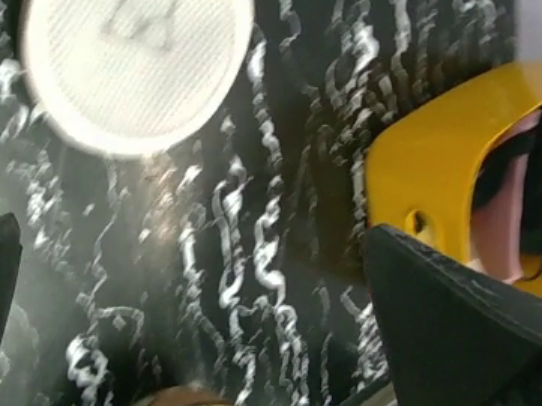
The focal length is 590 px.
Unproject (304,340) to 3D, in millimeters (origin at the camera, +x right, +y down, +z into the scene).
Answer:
(29, 125, 556)

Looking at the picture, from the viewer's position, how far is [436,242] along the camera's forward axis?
0.502 m

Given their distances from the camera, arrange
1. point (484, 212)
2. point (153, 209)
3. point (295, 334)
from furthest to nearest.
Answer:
point (295, 334), point (484, 212), point (153, 209)

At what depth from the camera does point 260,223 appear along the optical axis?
485mm

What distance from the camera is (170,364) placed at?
457mm

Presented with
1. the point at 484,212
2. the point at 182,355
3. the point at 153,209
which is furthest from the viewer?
the point at 484,212

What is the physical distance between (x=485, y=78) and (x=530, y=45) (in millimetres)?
120

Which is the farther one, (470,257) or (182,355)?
(470,257)

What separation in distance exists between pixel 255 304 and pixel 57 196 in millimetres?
207

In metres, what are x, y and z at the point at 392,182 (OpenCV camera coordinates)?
(0.104, -0.018, 0.521)

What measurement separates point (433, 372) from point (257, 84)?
1.184ft

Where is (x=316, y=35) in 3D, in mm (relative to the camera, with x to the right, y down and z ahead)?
(37, -137, 478)

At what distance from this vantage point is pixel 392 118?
0.567m

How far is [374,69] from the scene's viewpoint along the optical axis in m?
0.536

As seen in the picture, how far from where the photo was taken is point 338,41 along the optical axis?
1.629ft

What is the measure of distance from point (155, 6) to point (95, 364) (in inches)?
9.85

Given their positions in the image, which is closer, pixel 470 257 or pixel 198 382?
pixel 198 382

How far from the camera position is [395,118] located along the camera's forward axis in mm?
571

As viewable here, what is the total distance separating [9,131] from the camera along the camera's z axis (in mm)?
332

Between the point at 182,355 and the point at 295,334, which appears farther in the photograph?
the point at 295,334

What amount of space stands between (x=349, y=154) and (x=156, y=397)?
0.872ft

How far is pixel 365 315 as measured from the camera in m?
0.610

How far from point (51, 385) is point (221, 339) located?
0.143 meters
